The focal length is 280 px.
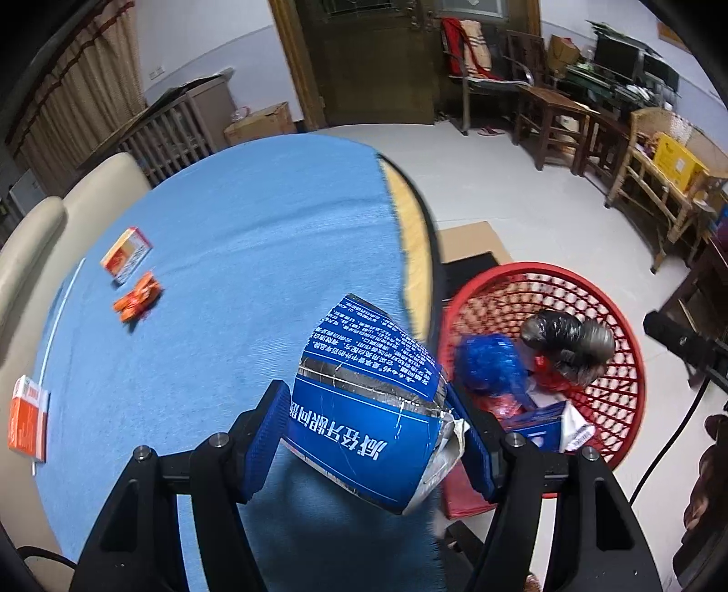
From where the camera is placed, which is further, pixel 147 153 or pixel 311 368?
pixel 147 153

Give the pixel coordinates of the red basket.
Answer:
[628, 364]

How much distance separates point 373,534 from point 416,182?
1510mm

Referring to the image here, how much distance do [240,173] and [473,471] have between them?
517mm

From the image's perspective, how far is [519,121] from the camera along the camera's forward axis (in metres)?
1.358

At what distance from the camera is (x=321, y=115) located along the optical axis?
2.032 m

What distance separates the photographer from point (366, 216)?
0.898ft

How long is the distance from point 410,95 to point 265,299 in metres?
2.325

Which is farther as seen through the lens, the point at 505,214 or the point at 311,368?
the point at 505,214

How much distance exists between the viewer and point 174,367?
212mm

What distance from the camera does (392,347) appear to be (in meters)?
0.114

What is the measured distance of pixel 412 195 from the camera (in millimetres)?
286

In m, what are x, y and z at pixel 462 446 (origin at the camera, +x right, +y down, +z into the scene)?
(0.032, 0.043, 0.079)

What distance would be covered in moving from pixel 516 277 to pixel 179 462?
32.2cm

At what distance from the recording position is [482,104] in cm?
179.1

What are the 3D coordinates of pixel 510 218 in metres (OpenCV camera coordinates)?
(0.683, -0.434, 1.113)

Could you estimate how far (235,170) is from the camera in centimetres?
43.2

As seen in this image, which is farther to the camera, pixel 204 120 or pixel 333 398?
pixel 204 120

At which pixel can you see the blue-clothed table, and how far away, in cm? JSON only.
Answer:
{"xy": [219, 273], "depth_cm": 26.8}
